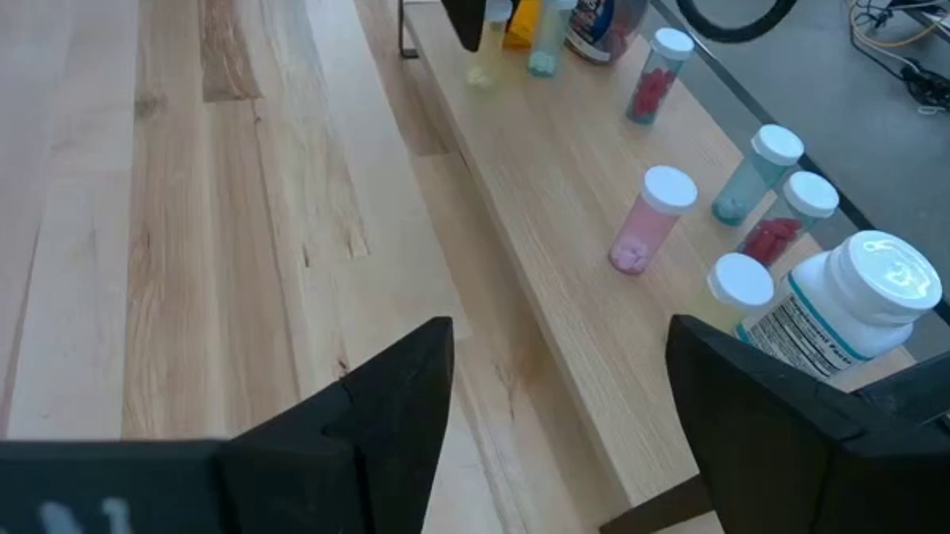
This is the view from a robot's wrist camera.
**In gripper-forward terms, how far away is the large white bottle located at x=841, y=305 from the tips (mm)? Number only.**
97

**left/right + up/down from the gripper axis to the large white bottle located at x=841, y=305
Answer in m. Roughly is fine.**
right by 0.13, down by 0.04

